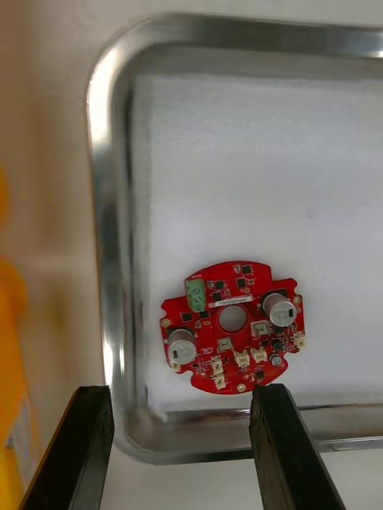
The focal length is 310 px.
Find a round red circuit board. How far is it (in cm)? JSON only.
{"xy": [231, 323], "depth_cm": 19.8}
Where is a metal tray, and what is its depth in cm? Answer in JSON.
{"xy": [108, 240], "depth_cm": 15.5}
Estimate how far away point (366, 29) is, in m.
0.134
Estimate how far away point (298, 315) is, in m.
0.201
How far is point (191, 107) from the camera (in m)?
0.161
